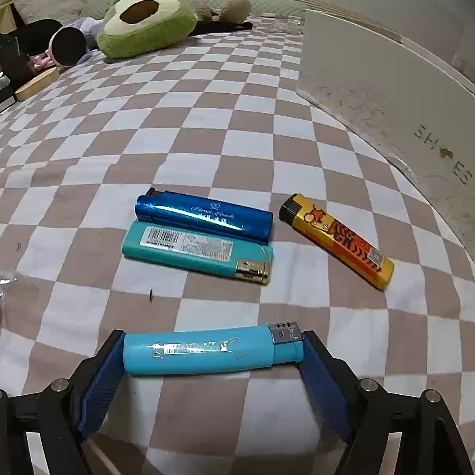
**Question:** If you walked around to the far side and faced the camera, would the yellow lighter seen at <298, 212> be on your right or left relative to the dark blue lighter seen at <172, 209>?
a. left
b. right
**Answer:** a

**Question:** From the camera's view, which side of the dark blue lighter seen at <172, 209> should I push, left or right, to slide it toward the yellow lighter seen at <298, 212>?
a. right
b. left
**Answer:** b

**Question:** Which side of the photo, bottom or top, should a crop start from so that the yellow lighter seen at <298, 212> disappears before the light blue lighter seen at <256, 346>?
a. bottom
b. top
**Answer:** b

